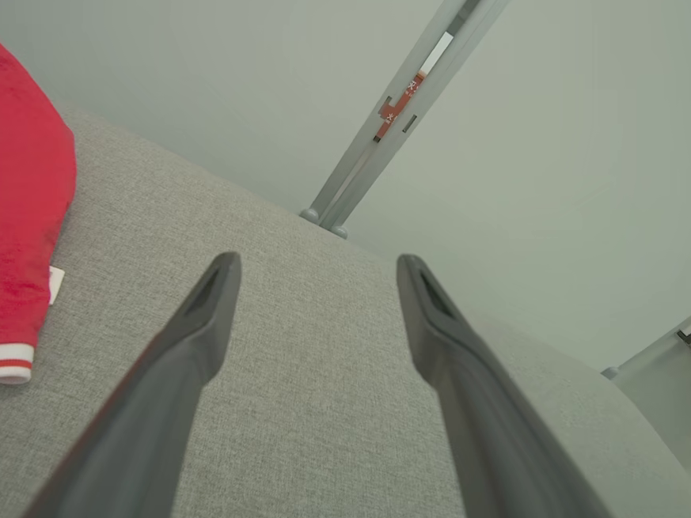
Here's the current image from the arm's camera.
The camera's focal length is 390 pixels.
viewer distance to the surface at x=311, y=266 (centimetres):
37.7
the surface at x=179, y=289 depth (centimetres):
25.9
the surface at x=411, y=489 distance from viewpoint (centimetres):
25.6
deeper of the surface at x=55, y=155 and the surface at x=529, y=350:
surface at x=529, y=350
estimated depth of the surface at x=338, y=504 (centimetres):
22.0
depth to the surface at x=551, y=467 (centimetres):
6.0
